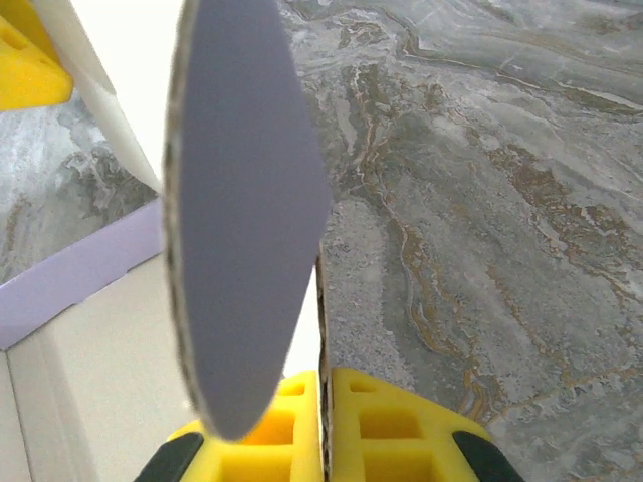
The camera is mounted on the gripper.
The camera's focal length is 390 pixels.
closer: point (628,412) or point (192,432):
Point (192,432).
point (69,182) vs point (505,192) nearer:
Point (505,192).
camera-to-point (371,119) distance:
0.33 m.
